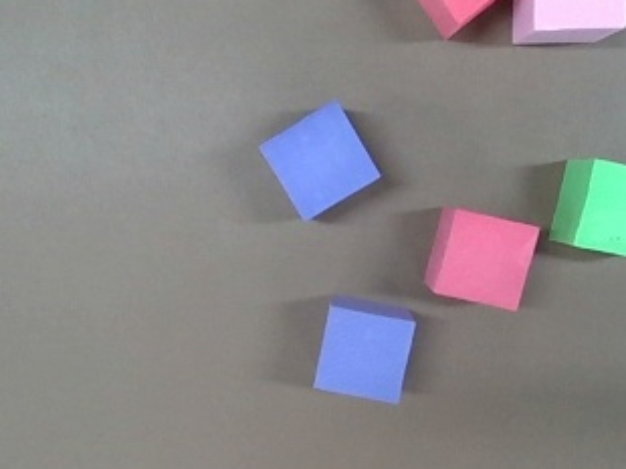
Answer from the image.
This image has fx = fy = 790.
Question: In the horizontal range covered by the green cube located at (x=614, y=211) and the light blue block located at (x=322, y=162), is the light blue block located at (x=322, y=162) at the left or right end?
(1) left
(2) right
Answer: 1

Question: Suppose the light blue block located at (x=322, y=162) is pushed on its left side, camera view. Does it slide toward the green cube located at (x=614, y=211)?
(1) yes
(2) no
Answer: 1

